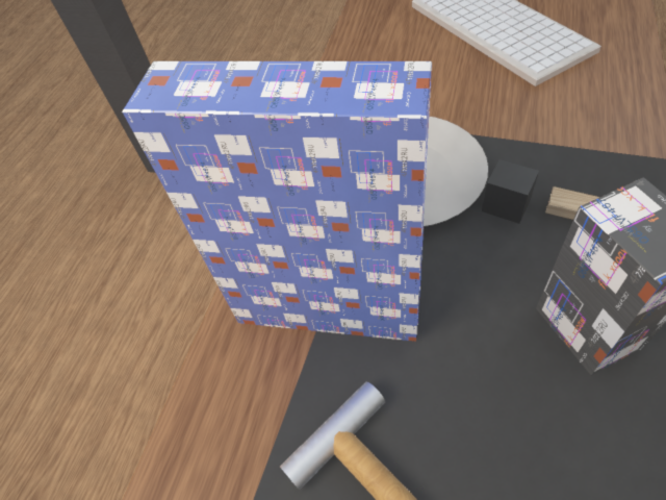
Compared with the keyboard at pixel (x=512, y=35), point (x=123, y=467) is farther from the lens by 0.538 meters.
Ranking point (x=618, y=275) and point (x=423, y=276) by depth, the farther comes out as point (x=423, y=276).
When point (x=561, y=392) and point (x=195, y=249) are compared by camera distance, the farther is point (x=195, y=249).
